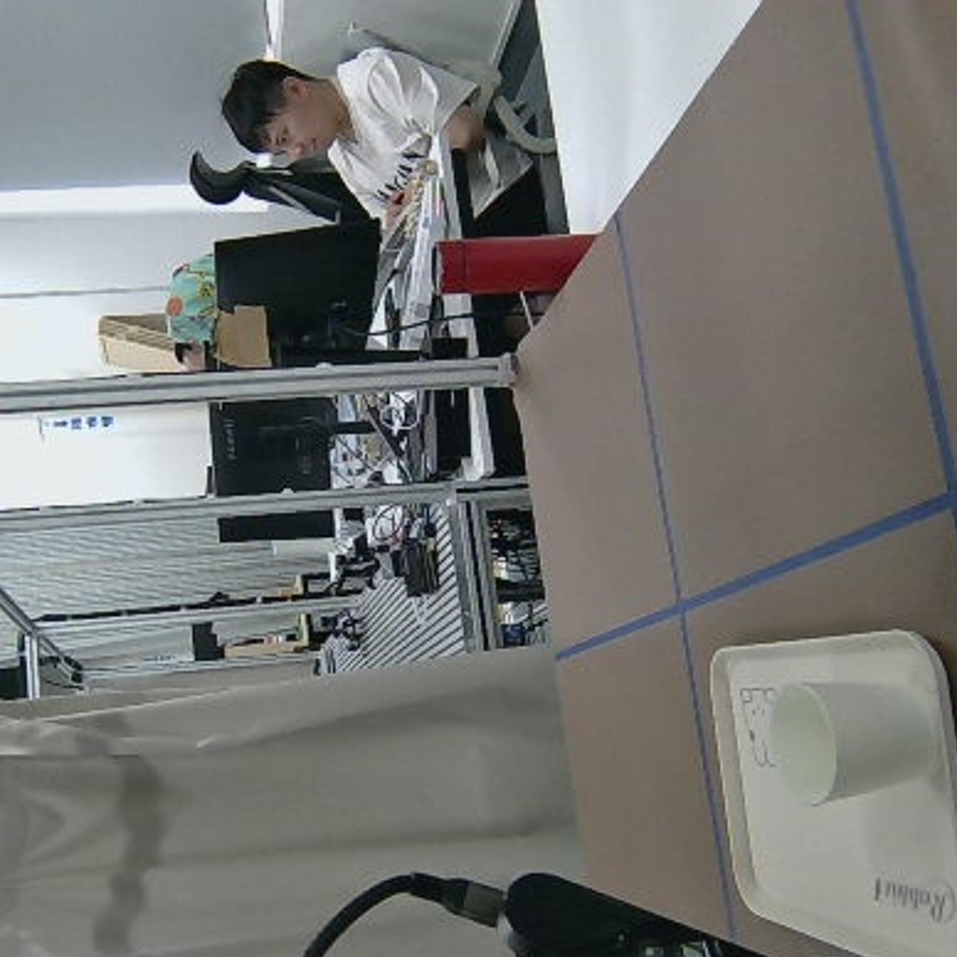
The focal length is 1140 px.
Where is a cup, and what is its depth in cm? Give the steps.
Position in the image: (844, 738)
Edge pixels: (855, 684), (855, 795)
Span in the image = 795 − 684 = 111 px
Real span ≈ 7.0 cm
Distance = focal length × real span ÷ span in the image = 1140 × 7.0 ÷ 111 = 71.9 cm
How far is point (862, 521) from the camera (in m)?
0.77
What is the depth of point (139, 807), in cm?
194.5
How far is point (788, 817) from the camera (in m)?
0.90
